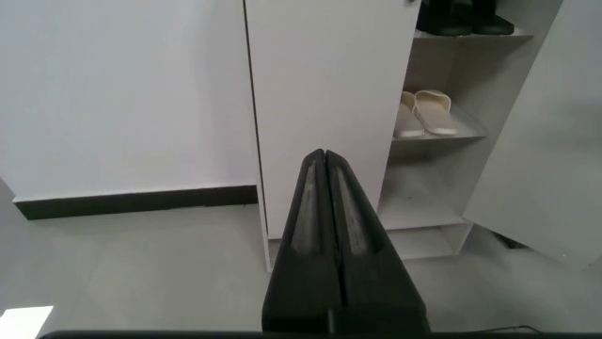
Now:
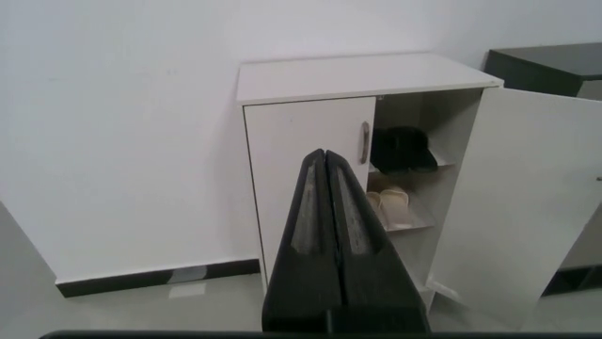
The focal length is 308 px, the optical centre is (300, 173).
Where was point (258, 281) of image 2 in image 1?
[255, 213]
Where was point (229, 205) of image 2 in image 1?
[222, 110]
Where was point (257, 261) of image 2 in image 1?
[254, 189]
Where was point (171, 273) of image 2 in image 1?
[153, 198]
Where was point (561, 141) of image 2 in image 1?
out of view
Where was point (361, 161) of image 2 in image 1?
[410, 1]
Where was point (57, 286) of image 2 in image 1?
[17, 205]
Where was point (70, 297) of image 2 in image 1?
[33, 219]
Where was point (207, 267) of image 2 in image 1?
[196, 193]
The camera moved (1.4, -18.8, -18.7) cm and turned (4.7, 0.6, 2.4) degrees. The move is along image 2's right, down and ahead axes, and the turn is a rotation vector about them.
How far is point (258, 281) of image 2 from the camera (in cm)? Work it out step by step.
Same point in image 1: (255, 213)
Lens distortion: small
Without the rotation = (255, 213) rotated by (-4.7, -0.6, -2.4) degrees = (253, 241)
Shift in y = 241 − 281 = -40 px
Pixels from centre = 241 − 173 = 68 px
Depth = (focal length × move down − pixels from centre × move ahead) ÷ shift = (308 × (-18.8) − 68 × (-18.7)) ÷ (-40) = (-5790.4 − (-1271.6)) ÷ (-40) = -4518.8 ÷ (-40) = 113.0 cm
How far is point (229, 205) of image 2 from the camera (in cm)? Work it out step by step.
Same point in image 1: (222, 110)
Lens distortion: small
Without the rotation = (222, 110) rotated by (-4.7, -0.6, -2.4) degrees = (218, 139)
Shift in y = 139 − 205 = -66 px
Pixels from centre = 139 − 173 = -34 px
Depth = (focal length × move down − pixels from centre × move ahead) ÷ shift = (308 × (-18.8) − (-34) × (-18.7)) ÷ (-66) = (-5790.4 − 635.8) ÷ (-66) = -6426.2 ÷ (-66) = 97.4 cm
